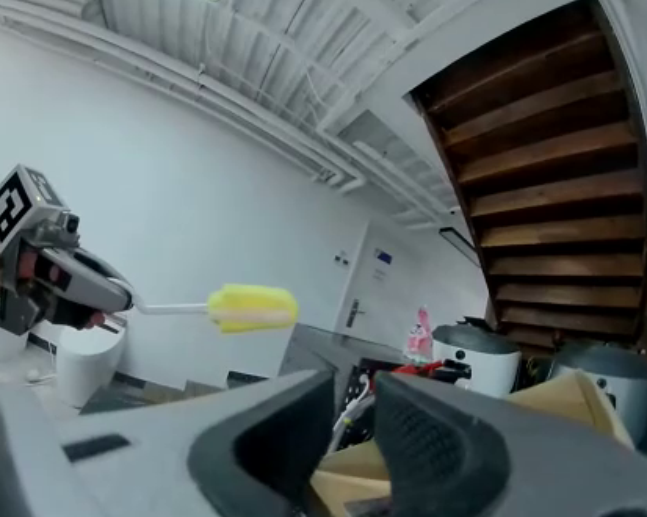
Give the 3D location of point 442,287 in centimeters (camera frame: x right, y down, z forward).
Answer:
(180.5, 45.2, 329.3)

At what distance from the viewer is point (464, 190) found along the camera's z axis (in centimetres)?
151.6

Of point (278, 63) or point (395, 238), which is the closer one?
point (278, 63)

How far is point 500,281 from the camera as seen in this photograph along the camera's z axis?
67.46 inches

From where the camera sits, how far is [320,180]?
247.7 centimetres

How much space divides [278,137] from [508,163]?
73.54 inches

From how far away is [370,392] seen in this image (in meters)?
0.600

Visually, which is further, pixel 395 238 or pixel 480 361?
pixel 395 238

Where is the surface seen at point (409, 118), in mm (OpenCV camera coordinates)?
(576, -987, 1426)

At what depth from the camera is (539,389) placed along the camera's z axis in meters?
0.414

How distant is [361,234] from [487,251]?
142.7cm

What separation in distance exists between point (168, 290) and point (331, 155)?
1828 mm

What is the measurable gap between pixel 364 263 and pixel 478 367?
1876 millimetres

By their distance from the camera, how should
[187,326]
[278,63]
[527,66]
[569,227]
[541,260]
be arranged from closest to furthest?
[527,66] → [569,227] → [541,260] → [278,63] → [187,326]

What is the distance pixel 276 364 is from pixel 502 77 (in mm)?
2845

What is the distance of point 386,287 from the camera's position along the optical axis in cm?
285.4

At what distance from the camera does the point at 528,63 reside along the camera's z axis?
28.39 inches

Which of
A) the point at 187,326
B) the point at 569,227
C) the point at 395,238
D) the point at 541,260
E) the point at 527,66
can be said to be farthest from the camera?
the point at 395,238

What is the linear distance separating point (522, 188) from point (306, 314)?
2.173 m

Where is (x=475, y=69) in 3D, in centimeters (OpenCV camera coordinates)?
(87.6, -115.9, 101.0)

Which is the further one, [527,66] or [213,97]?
[213,97]

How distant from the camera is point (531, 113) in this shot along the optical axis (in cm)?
85.7

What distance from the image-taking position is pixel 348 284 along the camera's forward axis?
2.605 m
